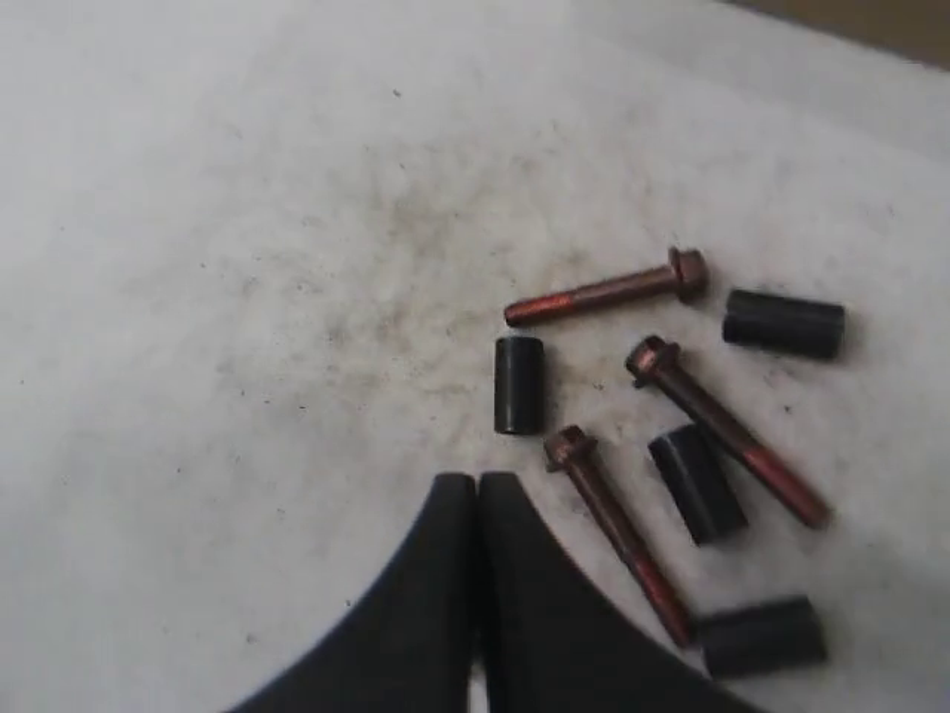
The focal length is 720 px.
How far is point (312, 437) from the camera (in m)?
0.301
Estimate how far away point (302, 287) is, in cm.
32.1
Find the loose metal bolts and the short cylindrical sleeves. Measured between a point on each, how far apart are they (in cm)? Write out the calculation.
Loose metal bolts: at (609, 291), depth ≈ 25.5 cm
Short cylindrical sleeves: at (518, 383), depth ≈ 25.5 cm
Offset in the image plane ≈ 4.5 cm
Depth offset = 25.5 - 25.5 = 0.0 cm
Total distance = √(offset in the image plane² + depth offset²) = √(4.5² + 0.0²) = 4.5 cm
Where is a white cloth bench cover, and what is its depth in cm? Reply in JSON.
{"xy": [224, 223], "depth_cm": 34.8}
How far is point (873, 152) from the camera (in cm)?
24.0
